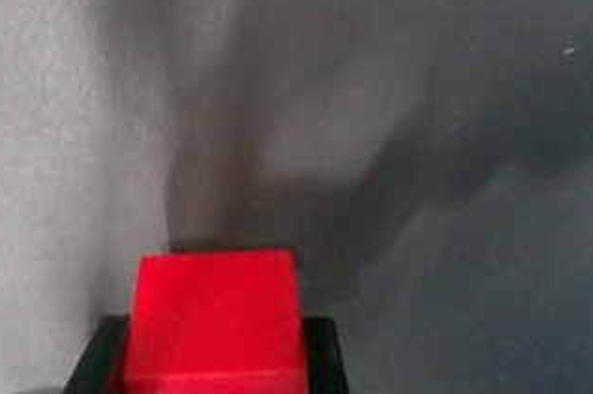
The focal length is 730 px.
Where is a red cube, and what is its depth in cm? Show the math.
Position in the image: (214, 383)
Edge pixels: (125, 373), (303, 360)
Span in the image = √((303 - 125)² + (373 - 360)²) = 178 px
Real span ≈ 3.3 cm
Depth = focal length × real span / span in the image = 730 × 3.3 / 178 = 13.5 cm
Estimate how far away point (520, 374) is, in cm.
19.6
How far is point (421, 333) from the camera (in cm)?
18.9
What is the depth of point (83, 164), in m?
0.165
